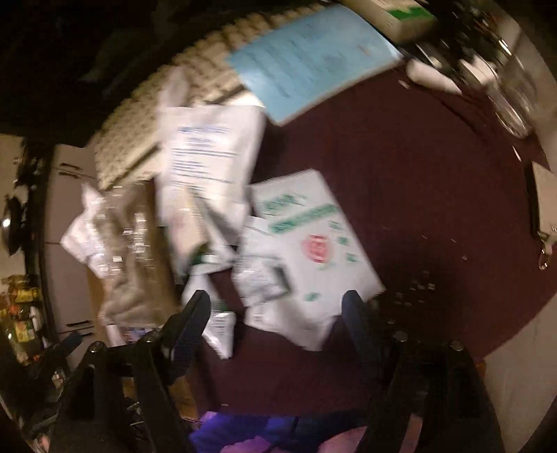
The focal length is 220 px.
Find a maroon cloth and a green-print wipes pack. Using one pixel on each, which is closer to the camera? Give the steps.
Maroon cloth: at (422, 170), depth ≈ 15.8 cm
Green-print wipes pack: at (326, 261), depth ≈ 18.1 cm
Depths: 15.8 < 18.1
Closer to the camera: maroon cloth
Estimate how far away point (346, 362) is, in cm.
17.3
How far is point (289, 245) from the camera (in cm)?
18.7
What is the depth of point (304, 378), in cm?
18.1
